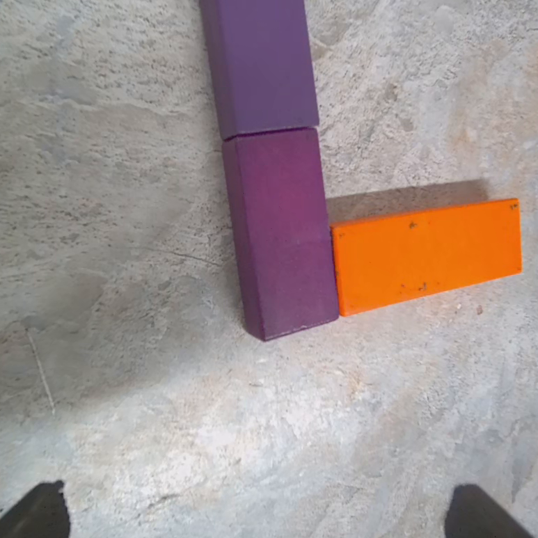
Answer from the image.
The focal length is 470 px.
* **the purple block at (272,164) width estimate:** 30 mm
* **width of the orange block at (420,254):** 28 mm
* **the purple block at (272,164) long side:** 57 mm
